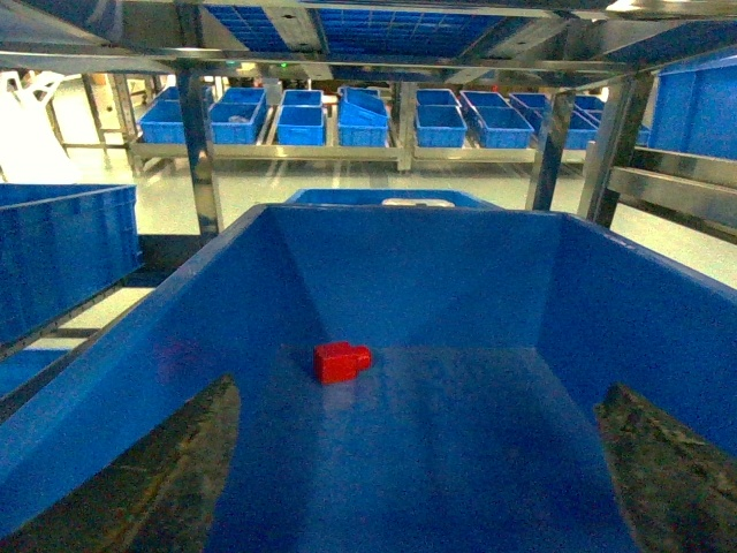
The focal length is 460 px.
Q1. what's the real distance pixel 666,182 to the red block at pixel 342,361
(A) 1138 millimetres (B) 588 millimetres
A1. B

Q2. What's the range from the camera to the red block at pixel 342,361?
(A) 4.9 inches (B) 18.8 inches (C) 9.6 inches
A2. B

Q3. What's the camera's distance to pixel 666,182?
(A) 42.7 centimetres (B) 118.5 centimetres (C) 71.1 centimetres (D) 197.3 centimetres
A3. C

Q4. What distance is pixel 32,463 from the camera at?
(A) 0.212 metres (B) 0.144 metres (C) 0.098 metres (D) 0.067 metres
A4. B

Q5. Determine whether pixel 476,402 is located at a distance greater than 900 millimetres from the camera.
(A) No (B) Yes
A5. A

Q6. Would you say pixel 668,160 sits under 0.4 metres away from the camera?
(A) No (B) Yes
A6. A

